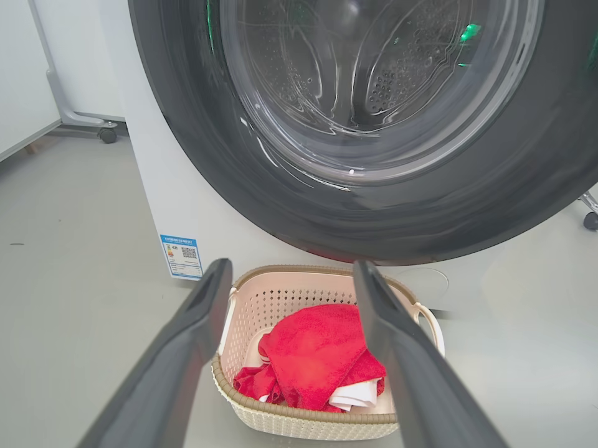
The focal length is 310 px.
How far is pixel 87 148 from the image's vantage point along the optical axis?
1.042 m

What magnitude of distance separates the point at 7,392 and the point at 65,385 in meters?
0.081

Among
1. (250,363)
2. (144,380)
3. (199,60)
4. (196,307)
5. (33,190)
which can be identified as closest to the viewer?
(144,380)

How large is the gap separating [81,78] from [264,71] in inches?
35.19

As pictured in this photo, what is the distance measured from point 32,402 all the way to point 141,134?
41.6 cm

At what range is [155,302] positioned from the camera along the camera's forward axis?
56.6 centimetres

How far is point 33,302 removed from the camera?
0.543 meters

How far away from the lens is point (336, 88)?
394mm

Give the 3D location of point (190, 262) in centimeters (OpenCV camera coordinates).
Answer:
(-19.4, 7.2, 54.5)

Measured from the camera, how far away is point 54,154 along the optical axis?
99.4cm

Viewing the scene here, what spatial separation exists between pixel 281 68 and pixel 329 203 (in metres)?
0.178

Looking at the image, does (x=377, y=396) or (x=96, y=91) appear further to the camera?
(x=96, y=91)

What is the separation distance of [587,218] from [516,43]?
0.923 metres

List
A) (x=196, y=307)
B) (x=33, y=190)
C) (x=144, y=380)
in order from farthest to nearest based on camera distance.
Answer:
(x=33, y=190), (x=196, y=307), (x=144, y=380)

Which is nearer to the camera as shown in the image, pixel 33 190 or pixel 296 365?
pixel 296 365

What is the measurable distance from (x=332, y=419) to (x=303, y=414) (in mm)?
31

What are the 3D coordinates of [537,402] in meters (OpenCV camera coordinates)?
(0.392, 0.293, 0.467)

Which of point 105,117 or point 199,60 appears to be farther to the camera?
point 105,117

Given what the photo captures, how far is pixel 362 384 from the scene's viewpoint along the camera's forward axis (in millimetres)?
399

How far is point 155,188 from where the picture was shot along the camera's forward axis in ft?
1.502

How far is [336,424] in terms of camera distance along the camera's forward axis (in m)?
0.310

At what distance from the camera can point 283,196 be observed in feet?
1.342

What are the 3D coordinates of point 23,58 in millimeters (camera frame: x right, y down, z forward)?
(-778, -469, 843)
